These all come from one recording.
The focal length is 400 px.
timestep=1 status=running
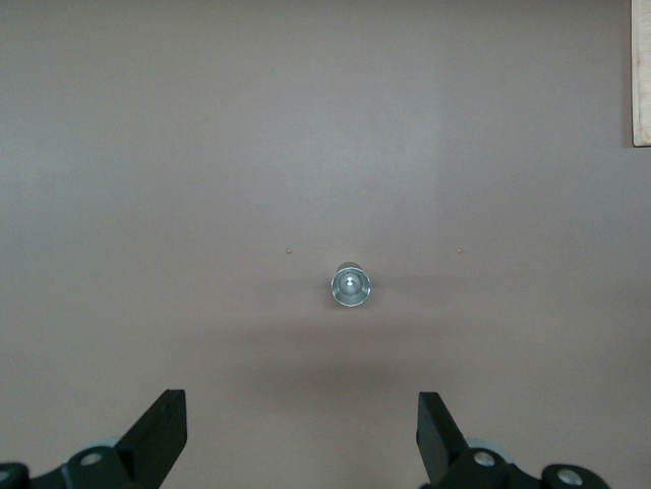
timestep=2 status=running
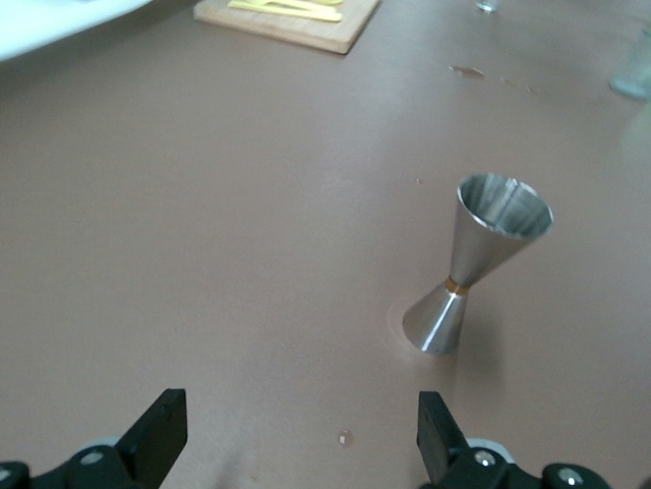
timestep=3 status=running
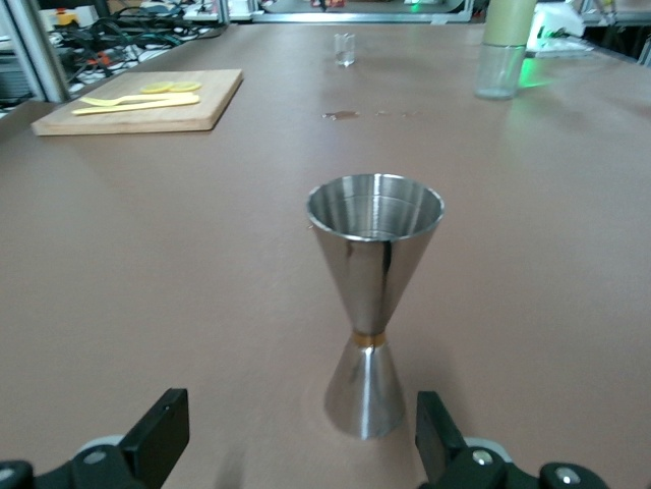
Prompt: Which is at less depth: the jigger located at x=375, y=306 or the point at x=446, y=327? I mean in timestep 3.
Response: the jigger located at x=375, y=306

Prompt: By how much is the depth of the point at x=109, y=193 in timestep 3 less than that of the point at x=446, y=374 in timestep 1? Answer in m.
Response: 0.216 metres

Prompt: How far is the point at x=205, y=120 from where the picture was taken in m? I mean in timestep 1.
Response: 0.579 metres

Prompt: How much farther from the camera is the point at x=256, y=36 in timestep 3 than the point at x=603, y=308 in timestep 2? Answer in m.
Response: 1.009 metres

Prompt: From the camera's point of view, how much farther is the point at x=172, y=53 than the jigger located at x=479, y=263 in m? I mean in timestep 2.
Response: 0.289 metres

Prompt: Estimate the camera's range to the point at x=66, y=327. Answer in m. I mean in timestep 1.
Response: 0.614 metres

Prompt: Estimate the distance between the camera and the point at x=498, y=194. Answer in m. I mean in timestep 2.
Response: 0.206 metres

